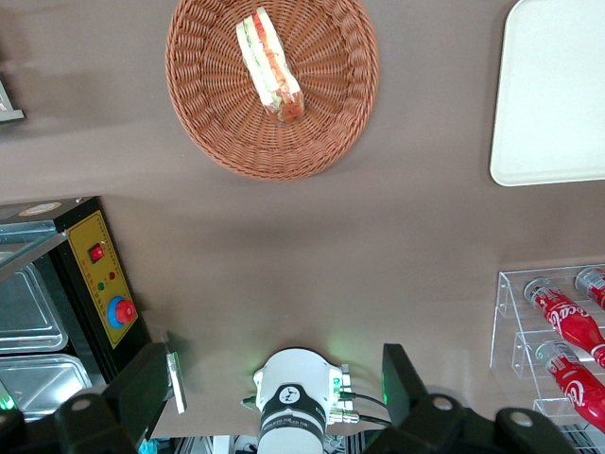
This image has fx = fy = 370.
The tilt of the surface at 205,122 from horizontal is 55°.
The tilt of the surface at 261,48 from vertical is 63°.
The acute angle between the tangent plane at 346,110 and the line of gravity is 36°.
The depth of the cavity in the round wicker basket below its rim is 46mm.
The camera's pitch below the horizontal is 67°.
